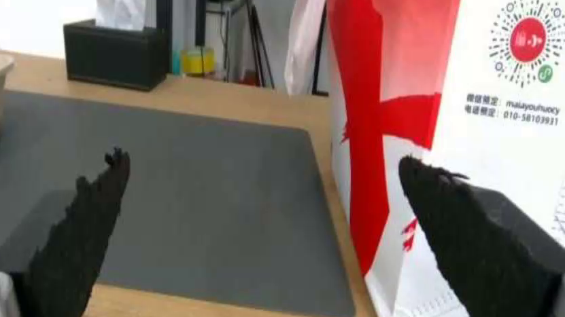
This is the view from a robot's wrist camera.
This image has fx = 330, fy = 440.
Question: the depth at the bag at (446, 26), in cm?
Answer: roughly 22.8 cm

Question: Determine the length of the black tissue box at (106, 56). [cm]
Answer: roughly 23.4 cm

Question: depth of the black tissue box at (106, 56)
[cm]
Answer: roughly 73.7 cm

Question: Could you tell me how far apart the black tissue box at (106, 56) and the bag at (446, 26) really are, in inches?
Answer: roughly 26.9 in

